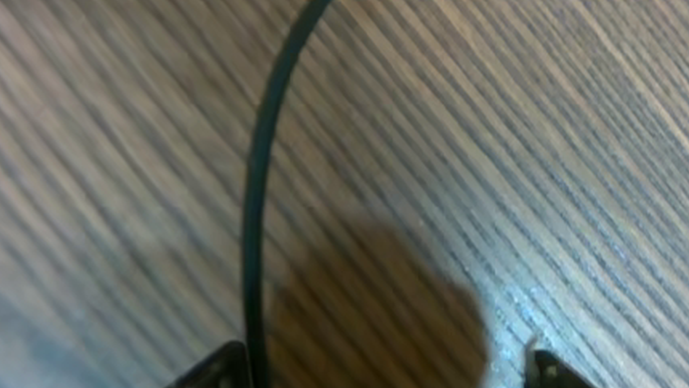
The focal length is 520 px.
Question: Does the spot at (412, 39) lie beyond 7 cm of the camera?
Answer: yep

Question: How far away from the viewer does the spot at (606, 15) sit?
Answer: about 11.4 cm

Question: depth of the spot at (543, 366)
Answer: about 8.3 cm

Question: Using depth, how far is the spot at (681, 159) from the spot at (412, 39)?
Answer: about 6.9 cm

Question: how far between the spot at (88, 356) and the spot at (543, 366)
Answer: about 8.6 cm

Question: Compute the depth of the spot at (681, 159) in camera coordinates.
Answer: about 11.4 cm

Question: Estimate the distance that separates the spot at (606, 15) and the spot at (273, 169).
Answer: about 8.4 cm

